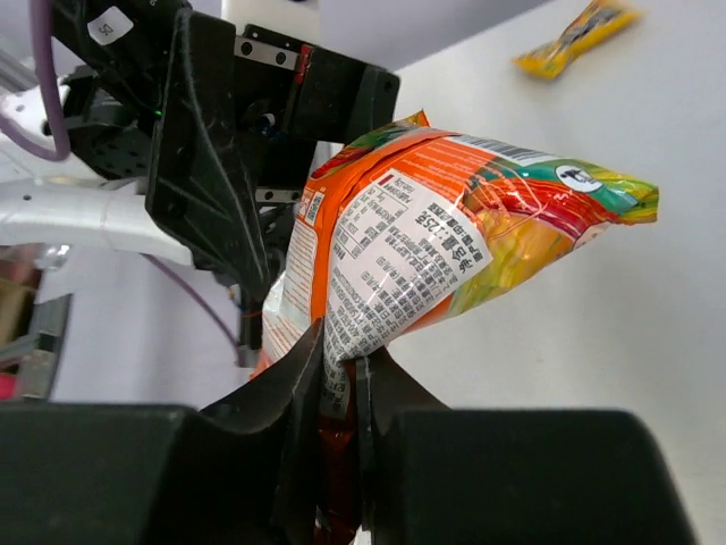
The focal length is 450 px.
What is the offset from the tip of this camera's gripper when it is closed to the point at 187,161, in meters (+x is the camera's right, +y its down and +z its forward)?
(-0.082, -0.075, 0.072)

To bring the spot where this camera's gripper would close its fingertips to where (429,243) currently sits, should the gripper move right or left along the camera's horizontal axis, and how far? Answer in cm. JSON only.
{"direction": "right", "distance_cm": 2.3}

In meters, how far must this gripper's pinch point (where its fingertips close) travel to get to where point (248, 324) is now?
0.45

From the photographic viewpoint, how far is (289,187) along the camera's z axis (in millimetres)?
282

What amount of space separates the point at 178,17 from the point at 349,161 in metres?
0.10

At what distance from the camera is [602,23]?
19.23 inches

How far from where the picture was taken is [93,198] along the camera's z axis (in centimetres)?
44.8

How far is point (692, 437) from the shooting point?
1.121 ft

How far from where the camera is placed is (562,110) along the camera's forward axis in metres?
0.50

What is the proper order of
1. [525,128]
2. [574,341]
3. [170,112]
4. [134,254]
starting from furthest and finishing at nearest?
[134,254] → [525,128] → [574,341] → [170,112]

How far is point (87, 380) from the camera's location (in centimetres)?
70.5

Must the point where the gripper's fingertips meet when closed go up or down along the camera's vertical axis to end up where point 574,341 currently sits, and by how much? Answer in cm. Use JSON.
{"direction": "down", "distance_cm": 4.0}

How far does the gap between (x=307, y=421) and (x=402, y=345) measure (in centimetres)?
39.6

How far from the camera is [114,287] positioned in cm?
76.7

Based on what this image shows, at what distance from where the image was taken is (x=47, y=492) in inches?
1.17

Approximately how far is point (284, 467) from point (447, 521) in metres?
0.04

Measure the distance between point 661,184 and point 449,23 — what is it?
379mm

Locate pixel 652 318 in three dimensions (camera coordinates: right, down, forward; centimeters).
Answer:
(25.3, 3.4, 38.5)

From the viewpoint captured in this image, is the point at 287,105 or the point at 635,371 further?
the point at 635,371

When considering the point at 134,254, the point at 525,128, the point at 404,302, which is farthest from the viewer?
the point at 134,254

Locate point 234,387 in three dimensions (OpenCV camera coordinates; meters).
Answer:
(-0.165, 0.138, 0.566)

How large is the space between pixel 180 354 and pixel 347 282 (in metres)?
0.58

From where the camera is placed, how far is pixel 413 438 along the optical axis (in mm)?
36

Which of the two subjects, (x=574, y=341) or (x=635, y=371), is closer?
(x=635, y=371)

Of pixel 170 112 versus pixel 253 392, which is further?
pixel 170 112

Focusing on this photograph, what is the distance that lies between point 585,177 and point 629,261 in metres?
0.34

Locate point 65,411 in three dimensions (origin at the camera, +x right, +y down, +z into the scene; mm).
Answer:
(-23, 10, 34)
